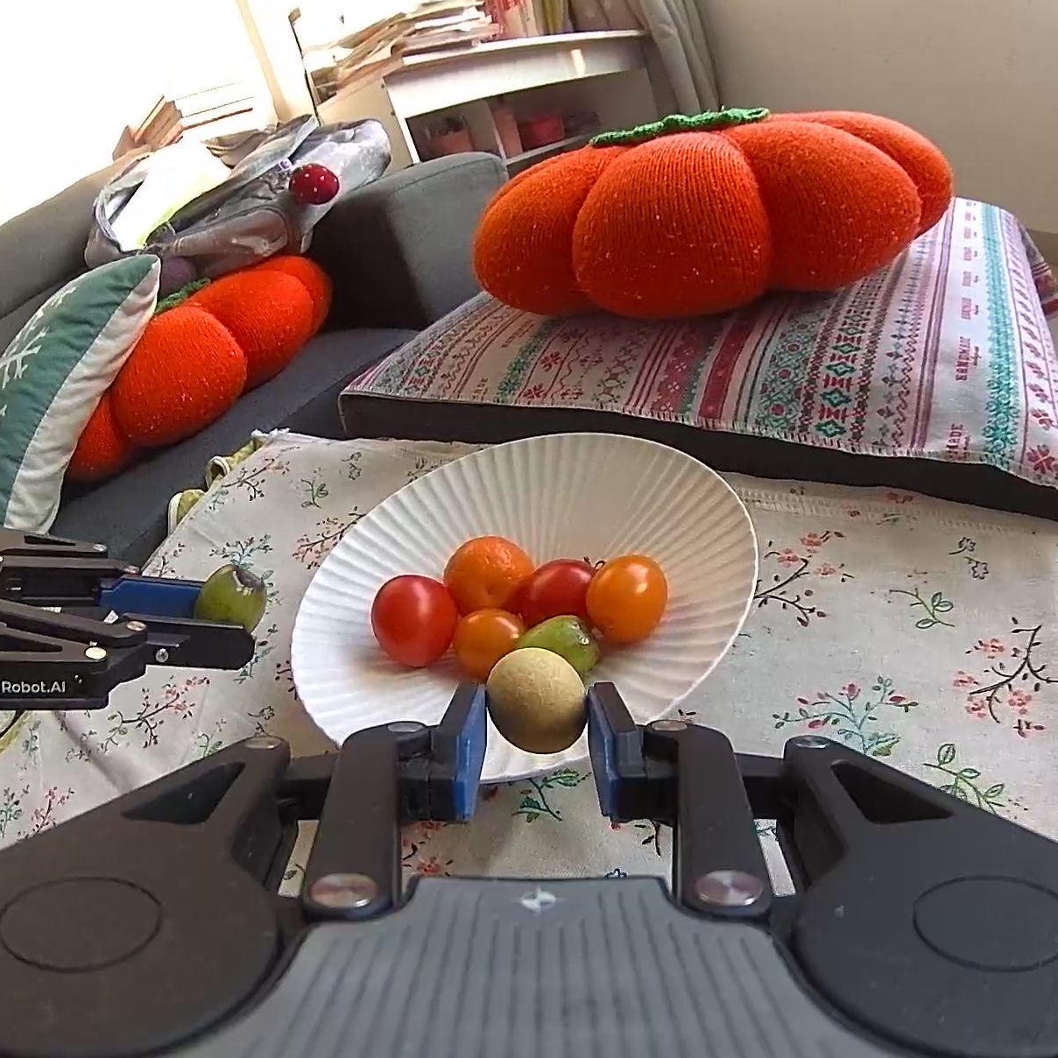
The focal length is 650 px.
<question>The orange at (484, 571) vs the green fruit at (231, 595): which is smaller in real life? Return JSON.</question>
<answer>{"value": "green fruit"}</answer>
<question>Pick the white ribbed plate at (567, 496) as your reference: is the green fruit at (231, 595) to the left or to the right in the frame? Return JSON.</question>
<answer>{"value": "left"}</answer>
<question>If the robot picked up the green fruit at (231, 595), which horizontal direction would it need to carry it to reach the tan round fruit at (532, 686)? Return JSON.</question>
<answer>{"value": "right"}</answer>
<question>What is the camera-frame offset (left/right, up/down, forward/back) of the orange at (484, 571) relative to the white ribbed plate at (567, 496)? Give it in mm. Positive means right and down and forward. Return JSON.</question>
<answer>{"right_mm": -40, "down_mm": 38, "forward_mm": -52}</answer>
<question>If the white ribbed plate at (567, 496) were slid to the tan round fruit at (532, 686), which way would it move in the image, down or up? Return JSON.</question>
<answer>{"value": "down"}</answer>
